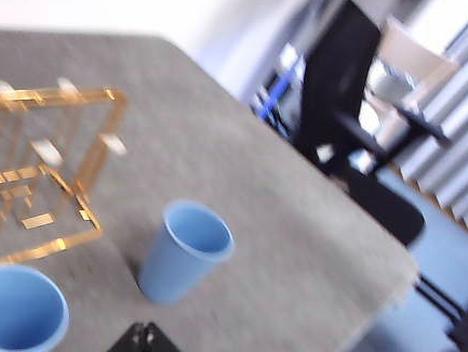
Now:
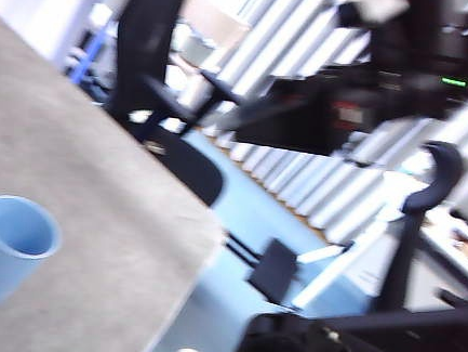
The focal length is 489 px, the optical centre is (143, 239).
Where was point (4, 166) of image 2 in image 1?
[188, 185]
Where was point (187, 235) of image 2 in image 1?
[372, 266]
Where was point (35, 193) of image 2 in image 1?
[213, 210]
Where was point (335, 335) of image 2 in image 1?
on the gripper
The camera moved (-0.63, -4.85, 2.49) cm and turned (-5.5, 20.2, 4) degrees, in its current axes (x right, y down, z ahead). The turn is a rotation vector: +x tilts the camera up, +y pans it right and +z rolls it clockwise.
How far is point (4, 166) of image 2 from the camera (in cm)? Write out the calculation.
Same point in image 1: (188, 185)
Lens distortion: small
Without the rotation = (188, 185) rotated by (5.5, -20.2, -4) degrees = (6, 137)
Disparity in y = 137 - 166 = -29 px
Pixels from centre = 137 - 239 = -102 px
Depth = (focal length * move down - pixels from centre * move ahead) / disparity = (489 * (-4.85) - (-102) * 2.49) / (-29) = (-2371.65 - (-253.98)) / (-29) = -2117.67 / (-29) = 73.0 cm
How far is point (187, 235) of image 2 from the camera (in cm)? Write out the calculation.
Same point in image 1: (372, 266)
Lens distortion: small
Without the rotation = (372, 266) rotated by (5.5, -20.2, -4) degrees = (185, 209)
Disparity in y = 209 - 235 = -26 px
Pixels from centre = 209 - 239 = -30 px
Depth = (focal length * move down - pixels from centre * move ahead) / disparity = (489 * (-4.85) - (-30) * 2.49) / (-26) = (-2371.65 - (-74.7)) / (-26) = -2296.95 / (-26) = 88.3 cm
